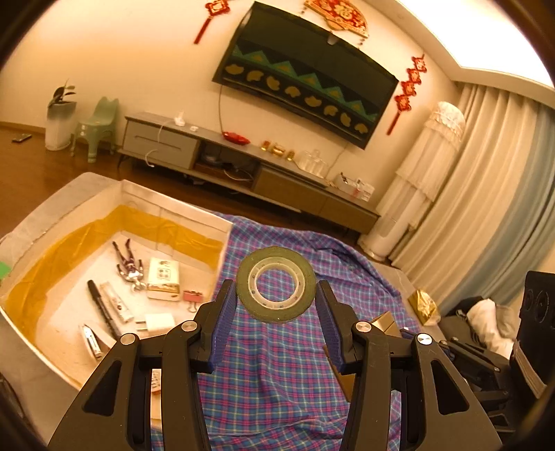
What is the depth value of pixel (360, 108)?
The camera is 5.0 feet from pixel (360, 108).

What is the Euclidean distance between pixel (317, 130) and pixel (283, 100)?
The distance is about 1.4 feet.

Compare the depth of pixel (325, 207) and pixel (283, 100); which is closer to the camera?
Pixel (283, 100) is nearer.

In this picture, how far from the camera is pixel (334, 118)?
I'd estimate 5.1 feet.

